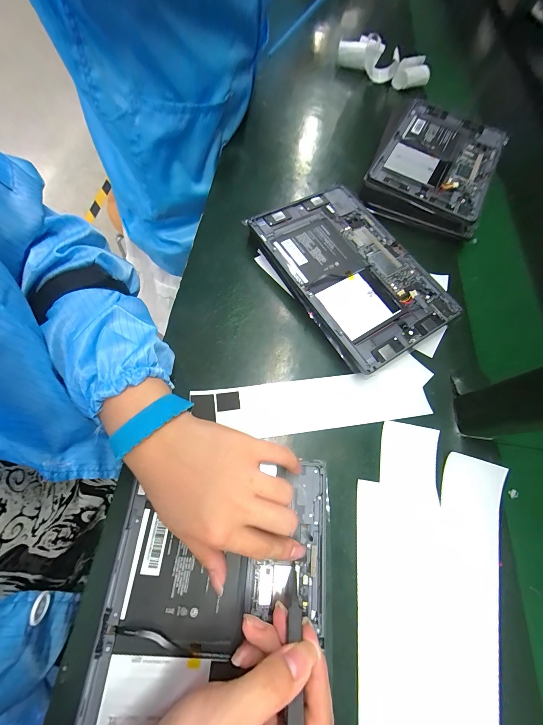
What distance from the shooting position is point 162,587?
0.709 feet

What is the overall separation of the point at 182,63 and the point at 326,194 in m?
0.235

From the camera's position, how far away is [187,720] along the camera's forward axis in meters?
0.151

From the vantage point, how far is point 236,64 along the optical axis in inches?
15.00

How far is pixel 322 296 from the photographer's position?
0.349 m

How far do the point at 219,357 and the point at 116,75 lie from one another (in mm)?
374

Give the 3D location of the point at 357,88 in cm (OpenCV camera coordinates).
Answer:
(20.1, -63.6, 64.9)

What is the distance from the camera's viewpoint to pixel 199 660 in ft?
0.663

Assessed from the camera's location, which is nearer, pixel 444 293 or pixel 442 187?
pixel 444 293

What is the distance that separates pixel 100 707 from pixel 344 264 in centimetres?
45.3

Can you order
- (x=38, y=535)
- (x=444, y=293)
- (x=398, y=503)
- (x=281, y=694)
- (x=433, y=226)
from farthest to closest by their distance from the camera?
(x=433, y=226) > (x=444, y=293) > (x=398, y=503) > (x=38, y=535) > (x=281, y=694)

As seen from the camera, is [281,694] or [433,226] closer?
[281,694]

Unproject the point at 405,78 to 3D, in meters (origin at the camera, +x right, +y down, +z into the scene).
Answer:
(0.282, -0.597, 0.588)

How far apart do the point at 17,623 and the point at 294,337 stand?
1.094 ft

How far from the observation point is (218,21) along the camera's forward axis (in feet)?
1.079

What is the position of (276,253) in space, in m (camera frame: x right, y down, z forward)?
(0.006, -0.141, 0.360)

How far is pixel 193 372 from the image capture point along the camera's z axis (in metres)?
0.309

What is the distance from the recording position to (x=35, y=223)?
0.228 meters

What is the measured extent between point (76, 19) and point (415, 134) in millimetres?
487

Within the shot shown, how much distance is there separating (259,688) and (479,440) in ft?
0.998

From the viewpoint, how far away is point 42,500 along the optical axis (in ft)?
0.777

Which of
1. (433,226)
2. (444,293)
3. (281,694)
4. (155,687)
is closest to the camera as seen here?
(281,694)

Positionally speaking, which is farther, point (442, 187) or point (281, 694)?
point (442, 187)
